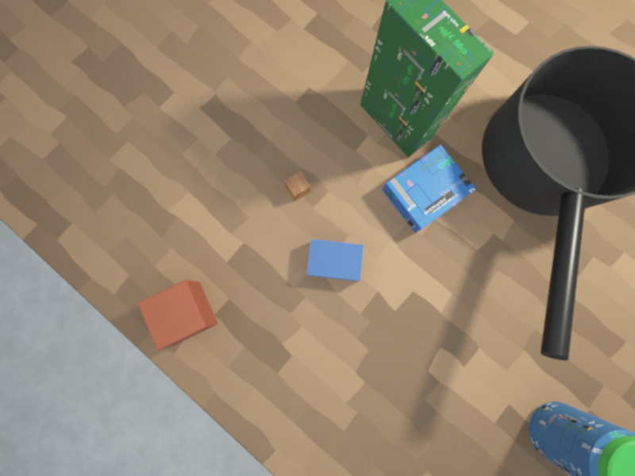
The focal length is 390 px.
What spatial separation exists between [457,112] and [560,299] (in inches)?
10.63

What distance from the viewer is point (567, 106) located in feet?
1.650

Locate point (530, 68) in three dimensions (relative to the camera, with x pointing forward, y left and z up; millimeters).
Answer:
(515, -285, 226)

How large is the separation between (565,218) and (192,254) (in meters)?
0.412

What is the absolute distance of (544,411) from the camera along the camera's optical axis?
0.429 m

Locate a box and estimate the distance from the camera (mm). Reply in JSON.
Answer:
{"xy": [420, 70], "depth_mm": 352}

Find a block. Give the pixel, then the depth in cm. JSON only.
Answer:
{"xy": [335, 260], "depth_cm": 45.0}

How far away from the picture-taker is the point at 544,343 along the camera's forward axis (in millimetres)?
348

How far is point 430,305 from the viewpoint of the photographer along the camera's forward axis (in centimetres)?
46.5

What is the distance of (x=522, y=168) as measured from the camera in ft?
1.377

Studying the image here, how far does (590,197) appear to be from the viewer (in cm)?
39.2

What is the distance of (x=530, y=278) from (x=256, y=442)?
37.8cm

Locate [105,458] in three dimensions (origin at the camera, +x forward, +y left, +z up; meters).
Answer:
(1.078, 0.593, -0.618)

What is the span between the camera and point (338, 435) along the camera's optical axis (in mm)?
441

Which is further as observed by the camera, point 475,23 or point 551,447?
point 475,23

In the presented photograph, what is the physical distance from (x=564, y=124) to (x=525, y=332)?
0.896 feet

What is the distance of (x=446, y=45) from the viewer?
0.321 m

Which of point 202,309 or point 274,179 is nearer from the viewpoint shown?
point 202,309
